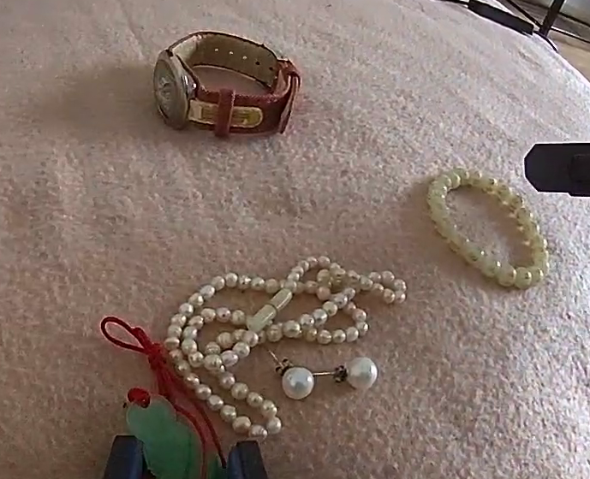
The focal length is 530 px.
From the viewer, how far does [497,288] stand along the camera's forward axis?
7.37 inches

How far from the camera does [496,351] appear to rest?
167 millimetres

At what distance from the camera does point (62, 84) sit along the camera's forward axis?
20.1cm

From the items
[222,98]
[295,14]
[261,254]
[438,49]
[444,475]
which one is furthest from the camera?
[438,49]

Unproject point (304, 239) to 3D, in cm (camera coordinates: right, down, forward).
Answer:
(0.3, 0.0, 17.5)

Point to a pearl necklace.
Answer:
[269, 329]

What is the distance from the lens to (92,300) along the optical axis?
13.6 centimetres

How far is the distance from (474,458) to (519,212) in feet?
0.394

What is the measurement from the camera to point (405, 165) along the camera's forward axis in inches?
8.67

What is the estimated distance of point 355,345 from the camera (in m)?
0.152

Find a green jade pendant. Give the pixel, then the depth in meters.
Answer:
(176, 461), 0.111 meters

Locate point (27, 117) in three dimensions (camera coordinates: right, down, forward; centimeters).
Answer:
(-10.0, -5.0, 18.1)

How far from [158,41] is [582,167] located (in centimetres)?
19.7

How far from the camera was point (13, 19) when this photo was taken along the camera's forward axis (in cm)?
23.4

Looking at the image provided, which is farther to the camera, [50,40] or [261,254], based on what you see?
[50,40]

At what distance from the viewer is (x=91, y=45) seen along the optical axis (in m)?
0.228

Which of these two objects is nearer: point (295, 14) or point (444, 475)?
point (444, 475)

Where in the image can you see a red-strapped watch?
[227, 81]

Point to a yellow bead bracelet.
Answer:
(487, 227)

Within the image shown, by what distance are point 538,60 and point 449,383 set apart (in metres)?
0.358

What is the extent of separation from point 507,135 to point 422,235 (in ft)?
0.403
